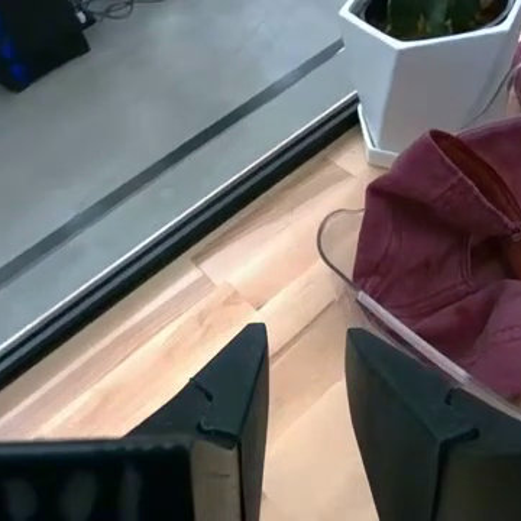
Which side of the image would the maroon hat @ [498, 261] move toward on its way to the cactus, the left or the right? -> left
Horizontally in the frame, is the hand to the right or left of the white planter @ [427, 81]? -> left
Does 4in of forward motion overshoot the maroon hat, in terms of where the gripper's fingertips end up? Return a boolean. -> false
